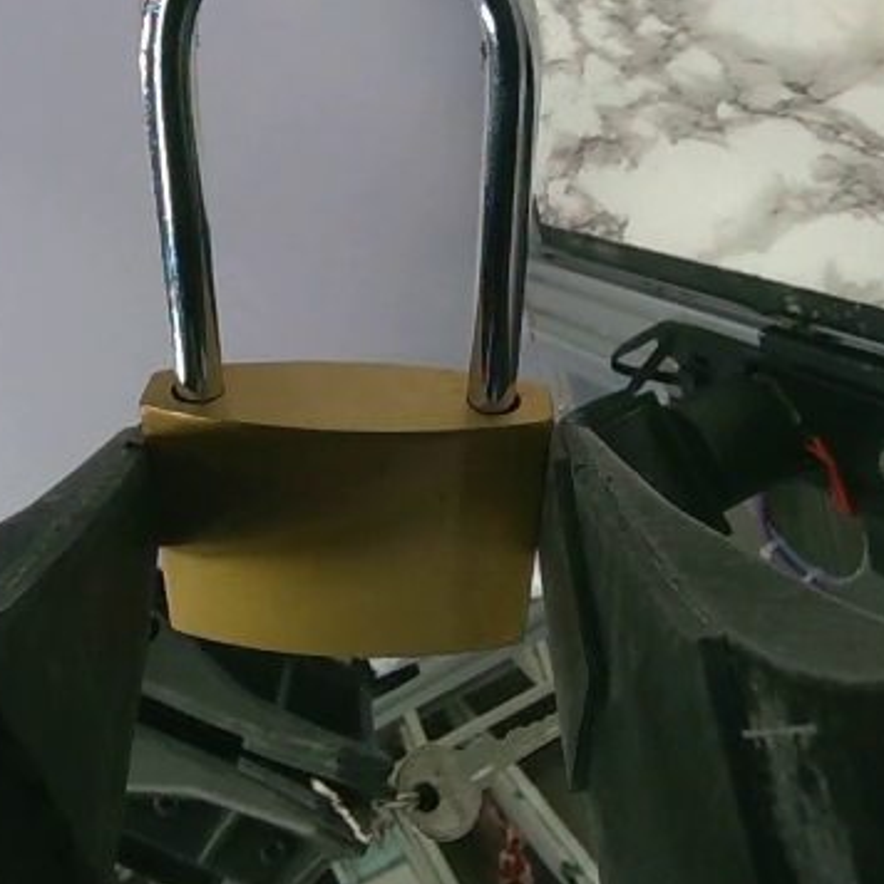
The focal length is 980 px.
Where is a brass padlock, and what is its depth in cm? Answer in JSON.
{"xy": [358, 500], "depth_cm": 13.6}
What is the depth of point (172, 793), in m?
0.21
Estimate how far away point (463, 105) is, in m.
0.73
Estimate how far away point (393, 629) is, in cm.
14.6
